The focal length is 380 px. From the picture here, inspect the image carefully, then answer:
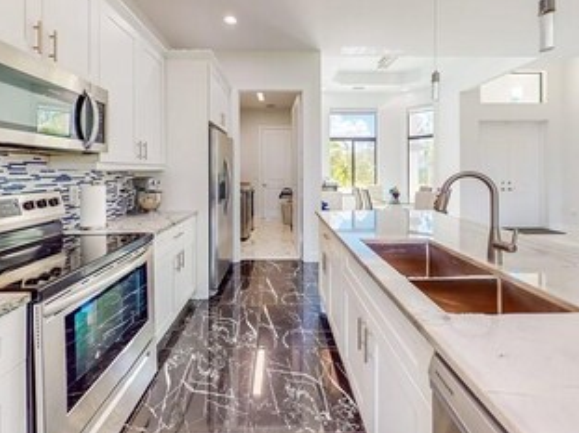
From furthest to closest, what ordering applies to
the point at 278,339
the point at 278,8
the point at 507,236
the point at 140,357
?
the point at 278,8, the point at 278,339, the point at 140,357, the point at 507,236

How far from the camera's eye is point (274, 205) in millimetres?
8514

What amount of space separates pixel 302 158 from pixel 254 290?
1863 millimetres

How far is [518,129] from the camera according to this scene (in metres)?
7.22

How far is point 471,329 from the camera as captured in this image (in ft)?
3.02

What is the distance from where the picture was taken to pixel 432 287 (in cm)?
179

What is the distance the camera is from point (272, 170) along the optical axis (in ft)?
27.3

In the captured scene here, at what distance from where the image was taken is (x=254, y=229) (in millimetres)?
7417

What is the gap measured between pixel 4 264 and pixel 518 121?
799cm

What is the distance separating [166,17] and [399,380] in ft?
12.5

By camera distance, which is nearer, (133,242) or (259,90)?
(133,242)

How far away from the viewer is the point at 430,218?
113 inches

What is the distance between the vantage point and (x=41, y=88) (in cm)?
158

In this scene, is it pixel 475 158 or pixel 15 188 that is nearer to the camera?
pixel 15 188

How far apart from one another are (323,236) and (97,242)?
1.66 m

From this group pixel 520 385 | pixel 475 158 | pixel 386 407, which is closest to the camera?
pixel 520 385

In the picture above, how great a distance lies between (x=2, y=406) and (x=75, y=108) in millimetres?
1307

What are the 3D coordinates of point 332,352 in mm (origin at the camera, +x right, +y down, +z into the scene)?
(277, 871, 2692)

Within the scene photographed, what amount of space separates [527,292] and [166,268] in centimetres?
217

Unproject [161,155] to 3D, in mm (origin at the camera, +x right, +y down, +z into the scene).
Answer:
(-1164, -584, 3355)

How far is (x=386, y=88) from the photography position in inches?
305

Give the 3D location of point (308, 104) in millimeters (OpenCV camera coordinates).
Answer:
(231, -1501, 4830)

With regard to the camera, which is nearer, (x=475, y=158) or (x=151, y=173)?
(x=151, y=173)
